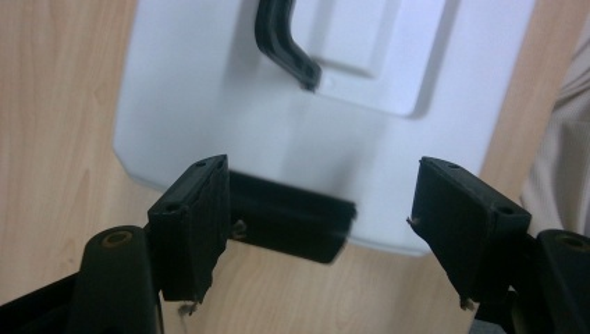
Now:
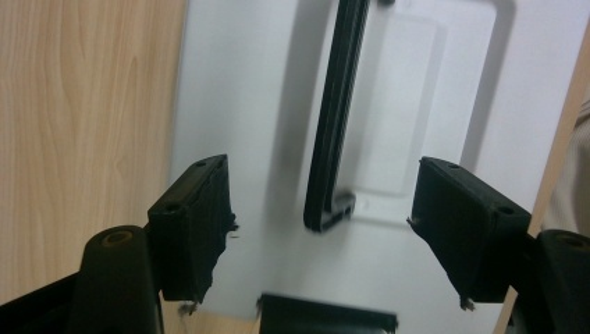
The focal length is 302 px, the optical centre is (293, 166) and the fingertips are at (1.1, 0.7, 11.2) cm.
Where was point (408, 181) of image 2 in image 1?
[375, 61]
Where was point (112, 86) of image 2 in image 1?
[99, 10]
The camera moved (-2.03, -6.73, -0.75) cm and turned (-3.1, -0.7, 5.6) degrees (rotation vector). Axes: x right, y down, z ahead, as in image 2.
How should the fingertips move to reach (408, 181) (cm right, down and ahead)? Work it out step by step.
In image 1: (375, 61)
Lens distortion: small
With the camera's turn undone = (375, 61) rotated by (3.1, 0.7, -5.6) degrees = (369, 34)
Shift in y = 34 - 181 = -147 px
Pixels from centre = 34 - 166 = -132 px
Depth = (focal length · move down - pixels from centre · move ahead) / shift = (302 · (-6.73) - (-132) · (-0.75)) / (-147) = (-2032.46 - 99) / (-147) = -2131.46 / (-147) = 14.5 cm
Right of the camera = (x - centre x) · depth / focal length = (408 - 293) · 14.5 / 302 = 5.5 cm
Down from the camera = (y - centre y) · depth / focal length = (181 - 166) · 14.5 / 302 = 0.7 cm
Offset = (right, down, depth) - fingertips = (5.5, 0.7, 14.5) - (1.1, 0.7, 11.2) = (4.4, 0.0, 3.3) cm
Is that point where the fingertips would close? no
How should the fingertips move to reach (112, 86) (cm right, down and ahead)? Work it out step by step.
In image 1: (99, 10)
Lens distortion: small
With the camera's turn undone = (99, 10) rotated by (3.1, 0.7, -5.6) degrees = (83, 10)
Shift in y = 10 - 86 = -76 px
Pixels from centre = 10 - 166 = -156 px
Depth = (focal length · move down - pixels from centre · move ahead) / shift = (302 · (-6.73) - (-156) · (-0.75)) / (-76) = (-2032.46 - 117) / (-76) = -2149.46 / (-76) = 28.3 cm
Right of the camera ≈ -17.2 cm
Down from the camera ≈ -7.5 cm
Offset = (right, down, depth) - fingertips = (-17.2, -7.5, 28.3) - (1.1, 0.7, 11.2) = (-18.3, -8.2, 17.1) cm
Is that point where the fingertips would close? no
